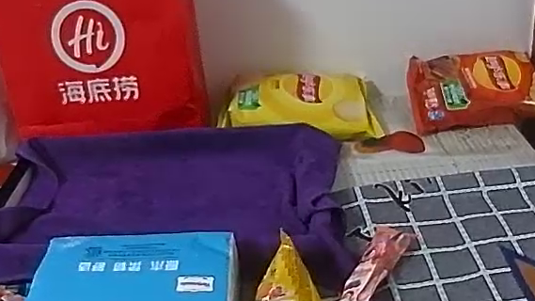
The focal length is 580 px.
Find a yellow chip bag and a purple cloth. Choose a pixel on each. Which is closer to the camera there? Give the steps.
Yellow chip bag: pixel (326, 100), depth: about 68.2 cm
Purple cloth: pixel (253, 184), depth: about 59.4 cm
Compare the depths: 59.4 < 68.2
Closer: purple cloth
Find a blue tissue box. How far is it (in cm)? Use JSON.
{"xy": [96, 282], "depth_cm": 40.3}
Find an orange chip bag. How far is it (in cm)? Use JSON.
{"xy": [478, 87], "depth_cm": 68.3}
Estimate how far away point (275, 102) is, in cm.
67.7
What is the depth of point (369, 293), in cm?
40.7
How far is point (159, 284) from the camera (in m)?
0.40
